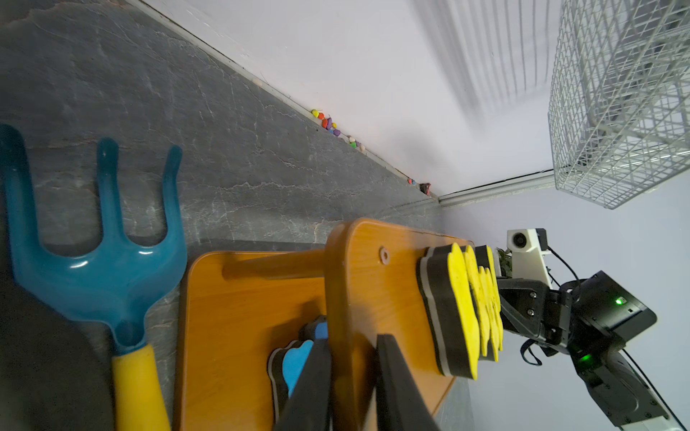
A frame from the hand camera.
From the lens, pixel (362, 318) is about 83 millimeters away.
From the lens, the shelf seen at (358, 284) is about 85 millimeters away.
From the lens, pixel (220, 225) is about 197 millimeters away.
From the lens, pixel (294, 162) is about 281 millimeters away.
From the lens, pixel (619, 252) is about 614 millimeters away.
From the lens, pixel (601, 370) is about 296 millimeters away.
